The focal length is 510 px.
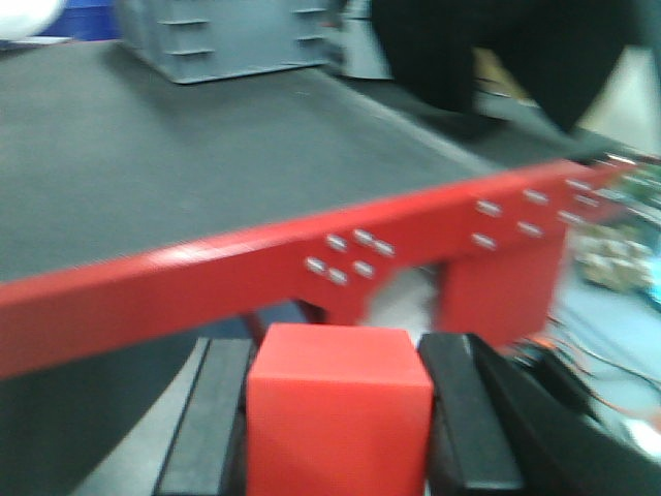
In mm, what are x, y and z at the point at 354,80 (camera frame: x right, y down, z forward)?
(62, -380, 1283)

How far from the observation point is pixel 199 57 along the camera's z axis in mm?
1253

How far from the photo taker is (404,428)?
92 millimetres

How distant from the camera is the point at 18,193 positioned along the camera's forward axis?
0.75m

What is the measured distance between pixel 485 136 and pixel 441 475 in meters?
0.94

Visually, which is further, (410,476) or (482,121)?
(482,121)

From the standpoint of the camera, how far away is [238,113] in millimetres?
1077

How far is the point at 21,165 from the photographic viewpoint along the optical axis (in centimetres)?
83.6

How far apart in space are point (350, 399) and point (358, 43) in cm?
104.8

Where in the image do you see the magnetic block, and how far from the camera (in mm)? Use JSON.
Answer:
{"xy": [339, 413], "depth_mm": 91}

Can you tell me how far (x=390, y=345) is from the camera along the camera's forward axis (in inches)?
4.18

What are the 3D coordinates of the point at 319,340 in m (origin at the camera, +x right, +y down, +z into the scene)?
(-0.002, 0.023, 0.106)

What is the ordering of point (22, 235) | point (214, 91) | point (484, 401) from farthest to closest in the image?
point (214, 91) → point (22, 235) → point (484, 401)

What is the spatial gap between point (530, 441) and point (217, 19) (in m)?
1.32

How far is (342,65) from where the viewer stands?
41.43 inches

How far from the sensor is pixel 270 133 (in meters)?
0.97

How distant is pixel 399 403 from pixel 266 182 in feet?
2.35

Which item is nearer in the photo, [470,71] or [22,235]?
[22,235]
